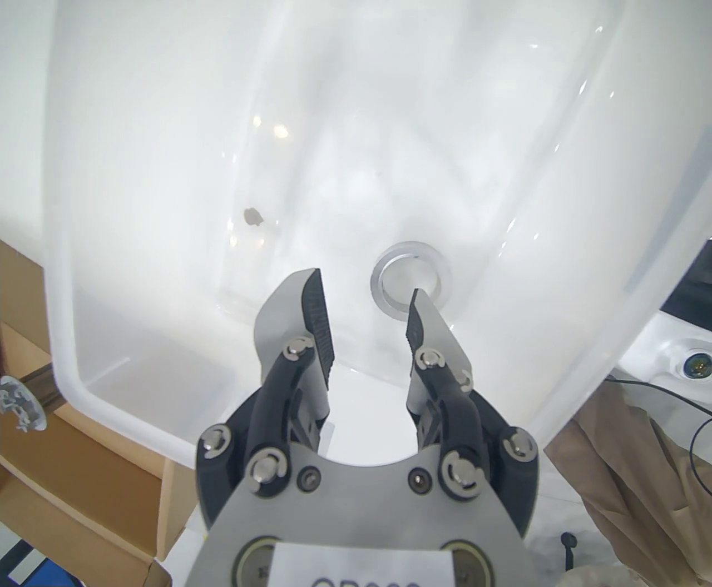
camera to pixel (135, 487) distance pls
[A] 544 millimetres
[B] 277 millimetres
[B] 277 millimetres

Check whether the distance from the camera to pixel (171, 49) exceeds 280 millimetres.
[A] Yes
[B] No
[B] No

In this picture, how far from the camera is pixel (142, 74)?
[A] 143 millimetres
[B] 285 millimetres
[A] 143 millimetres

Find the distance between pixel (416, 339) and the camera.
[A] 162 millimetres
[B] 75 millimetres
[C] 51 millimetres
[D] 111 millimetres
[D] 111 millimetres

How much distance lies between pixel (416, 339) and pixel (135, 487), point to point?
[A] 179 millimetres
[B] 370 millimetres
[B] 370 millimetres

